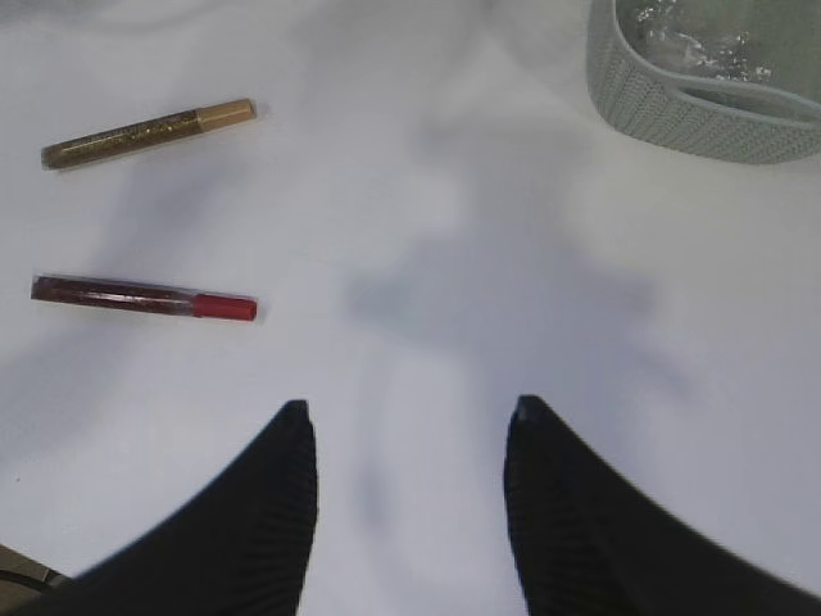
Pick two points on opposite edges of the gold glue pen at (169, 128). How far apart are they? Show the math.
Physical size ≈ 13.0 cm
Opposite edges: (43, 160), (253, 107)
Size in the image = √((253 − 43)² + (160 − 107)²) = 217 px
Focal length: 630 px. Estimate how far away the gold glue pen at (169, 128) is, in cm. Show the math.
Distance from the camera = focal length × physical size / size in the image = 630 × 13.0 / 217 = 37.7 cm
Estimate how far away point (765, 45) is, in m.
0.38
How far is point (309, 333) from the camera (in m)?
0.36
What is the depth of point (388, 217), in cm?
37.4
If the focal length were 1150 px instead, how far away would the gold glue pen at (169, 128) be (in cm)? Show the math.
Distance from the camera = focal length × physical size / size in the image = 1150 × 13.0 / 217 = 68.9 cm
